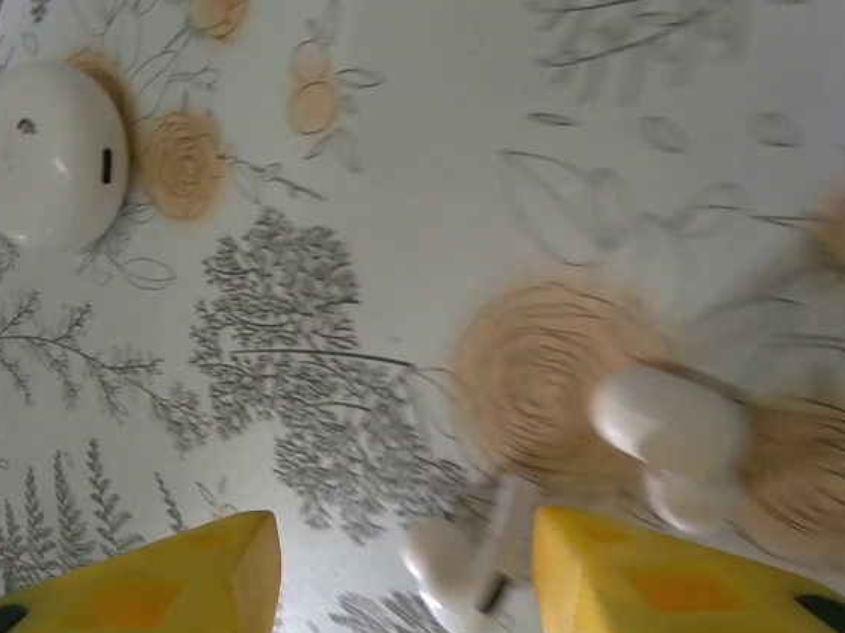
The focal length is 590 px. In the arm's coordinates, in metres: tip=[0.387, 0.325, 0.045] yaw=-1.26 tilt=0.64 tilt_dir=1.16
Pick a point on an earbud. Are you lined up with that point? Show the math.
Earbud: at (463, 576)
Going straight down, the gripper lands at: (472, 487)
Offset right in the picture ~ 0.002 m
Offset up in the picture ~ -0.012 m
Picture right, in the arm's axes = (cos(yaw), sin(yaw)) = (cos(-1.26), sin(-1.26)) = (0.306, -0.952)
Picture up, in the arm's axes = (-sin(yaw), cos(yaw)) = (0.952, 0.306)
Move = offset right * picture right + offset up * picture up = 0.002 * (0.306, -0.952) + (-0.012) * (0.952, 0.306) = (-0.011, -0.006) m
Target = tip + move = (0.387, 0.325) + (-0.011, -0.006) = (0.376, 0.319) m
Distance to move = sqrt((-0.011)**2 + (-0.006)**2) = 0.013 m
Lined up (within 0.02 m)? 0.013 < 0.02, so yes
